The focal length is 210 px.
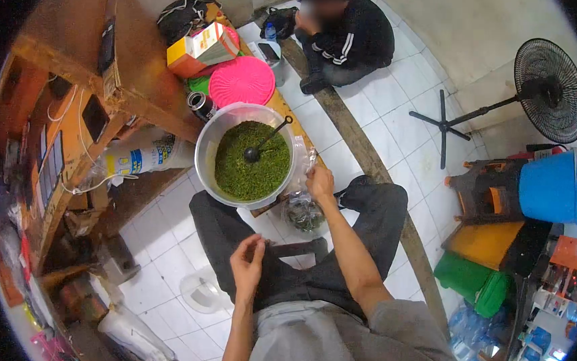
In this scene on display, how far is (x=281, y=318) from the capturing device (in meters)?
0.41

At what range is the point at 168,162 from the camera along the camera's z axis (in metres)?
0.76

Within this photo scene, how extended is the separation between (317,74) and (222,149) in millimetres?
819

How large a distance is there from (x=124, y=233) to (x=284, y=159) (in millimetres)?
1335

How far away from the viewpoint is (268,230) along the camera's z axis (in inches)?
46.68

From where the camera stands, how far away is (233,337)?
34.5cm

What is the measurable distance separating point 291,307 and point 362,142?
1.00 m

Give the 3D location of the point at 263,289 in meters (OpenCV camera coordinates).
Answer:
(-0.071, 0.293, 0.502)

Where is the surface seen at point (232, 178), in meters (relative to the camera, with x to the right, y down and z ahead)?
(-0.158, -0.007, 0.568)

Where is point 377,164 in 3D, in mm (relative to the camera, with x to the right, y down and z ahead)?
(535, -101, 1164)

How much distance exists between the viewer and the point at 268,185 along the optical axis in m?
0.55

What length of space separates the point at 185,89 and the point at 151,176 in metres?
0.66

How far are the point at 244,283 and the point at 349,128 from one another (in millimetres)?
1034

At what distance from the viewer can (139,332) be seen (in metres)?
0.97

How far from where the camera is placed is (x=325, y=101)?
3.840ft

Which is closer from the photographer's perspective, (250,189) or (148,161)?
(250,189)

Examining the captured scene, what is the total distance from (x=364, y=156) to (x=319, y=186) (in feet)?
2.25

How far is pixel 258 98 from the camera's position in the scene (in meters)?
0.69

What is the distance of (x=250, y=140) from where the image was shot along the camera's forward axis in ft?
1.90
